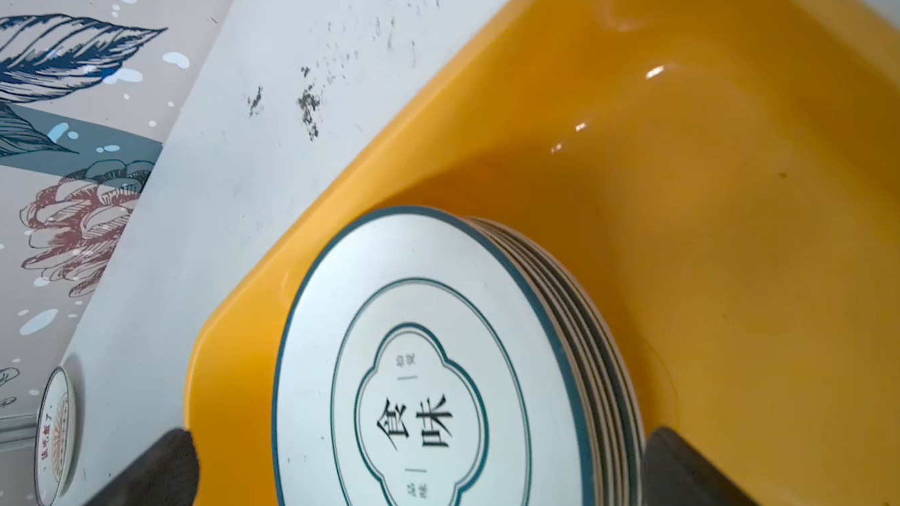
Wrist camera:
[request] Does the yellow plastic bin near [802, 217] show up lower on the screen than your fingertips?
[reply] no
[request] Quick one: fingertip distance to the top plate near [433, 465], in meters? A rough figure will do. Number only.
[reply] 0.11
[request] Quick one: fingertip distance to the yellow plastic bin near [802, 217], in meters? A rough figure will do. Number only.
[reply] 0.15
